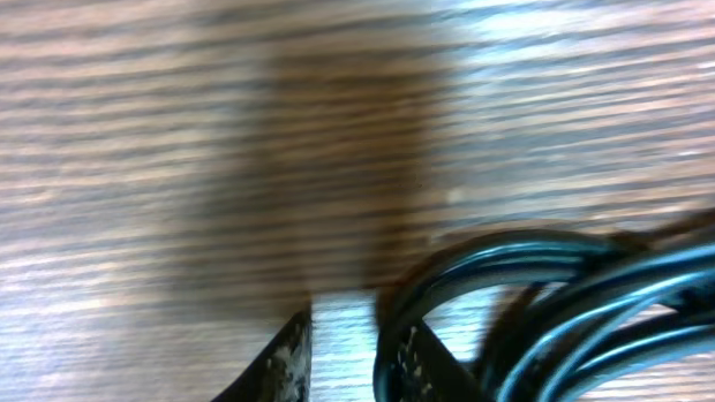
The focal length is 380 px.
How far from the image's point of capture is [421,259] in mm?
88

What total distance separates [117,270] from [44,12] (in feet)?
0.187

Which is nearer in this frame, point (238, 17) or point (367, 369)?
point (238, 17)

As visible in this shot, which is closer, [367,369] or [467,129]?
[467,129]

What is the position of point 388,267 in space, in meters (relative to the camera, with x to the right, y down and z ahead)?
(0.007, 0.016, 0.089)

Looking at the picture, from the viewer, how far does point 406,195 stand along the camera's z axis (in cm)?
8.2

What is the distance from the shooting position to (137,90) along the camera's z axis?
76mm

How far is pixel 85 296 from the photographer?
95 mm

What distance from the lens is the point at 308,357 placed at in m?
0.096

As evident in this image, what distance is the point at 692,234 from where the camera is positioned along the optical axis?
0.273 feet

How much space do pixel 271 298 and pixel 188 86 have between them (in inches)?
2.06

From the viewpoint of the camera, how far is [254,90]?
0.075m

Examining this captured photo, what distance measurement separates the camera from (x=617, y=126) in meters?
0.076

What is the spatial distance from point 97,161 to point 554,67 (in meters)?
0.097

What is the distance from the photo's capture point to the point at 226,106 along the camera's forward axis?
3.02 inches

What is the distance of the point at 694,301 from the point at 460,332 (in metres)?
0.055

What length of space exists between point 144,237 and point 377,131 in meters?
0.060

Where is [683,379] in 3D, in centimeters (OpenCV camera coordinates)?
(8.7, 4.8, 9.8)

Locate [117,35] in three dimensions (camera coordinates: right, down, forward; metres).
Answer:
(-0.047, -0.032, 0.072)

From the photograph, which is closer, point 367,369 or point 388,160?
point 388,160

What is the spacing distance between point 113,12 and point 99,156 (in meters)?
0.030
